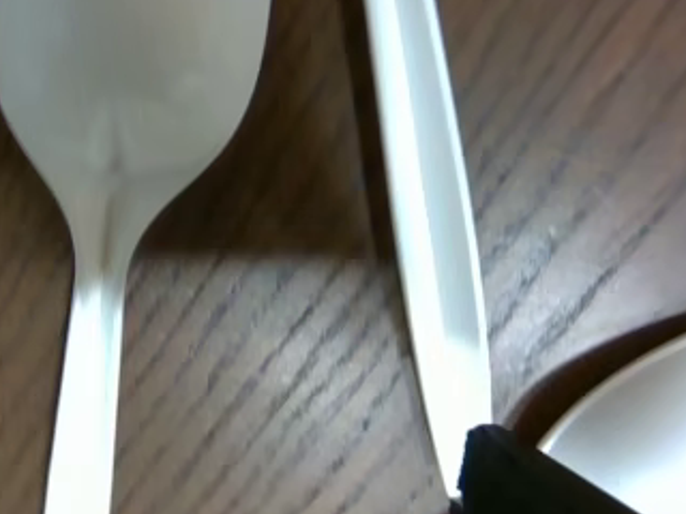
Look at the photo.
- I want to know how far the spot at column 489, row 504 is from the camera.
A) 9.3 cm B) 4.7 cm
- A
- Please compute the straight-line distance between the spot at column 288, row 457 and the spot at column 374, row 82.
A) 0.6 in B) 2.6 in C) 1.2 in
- B
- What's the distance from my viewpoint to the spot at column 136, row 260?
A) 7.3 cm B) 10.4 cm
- B
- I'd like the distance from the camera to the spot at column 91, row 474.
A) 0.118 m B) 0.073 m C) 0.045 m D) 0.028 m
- A
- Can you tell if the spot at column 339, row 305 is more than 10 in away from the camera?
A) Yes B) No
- B
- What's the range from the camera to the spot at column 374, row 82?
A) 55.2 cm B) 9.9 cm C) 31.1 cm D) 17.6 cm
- B
